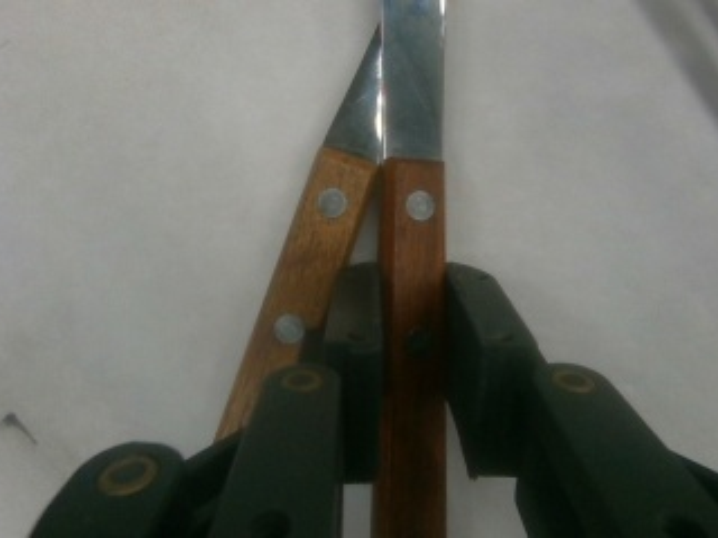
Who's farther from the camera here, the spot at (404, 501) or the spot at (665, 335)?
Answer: the spot at (665, 335)
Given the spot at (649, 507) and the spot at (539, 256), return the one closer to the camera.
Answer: the spot at (649, 507)
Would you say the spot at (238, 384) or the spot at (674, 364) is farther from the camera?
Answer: the spot at (674, 364)
